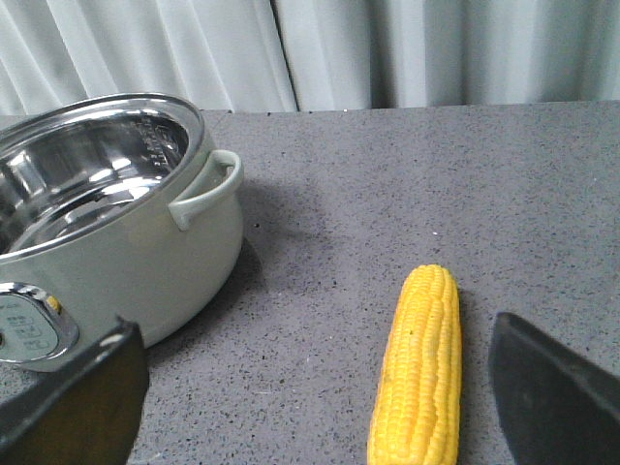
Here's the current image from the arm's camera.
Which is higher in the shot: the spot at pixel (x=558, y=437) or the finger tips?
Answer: The finger tips.
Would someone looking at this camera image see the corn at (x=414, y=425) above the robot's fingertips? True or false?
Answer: False.
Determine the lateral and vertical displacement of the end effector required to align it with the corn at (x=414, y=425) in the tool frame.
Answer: Right: 5.4 centimeters and down: 12.0 centimeters.
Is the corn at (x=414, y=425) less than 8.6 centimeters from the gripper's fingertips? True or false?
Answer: False.
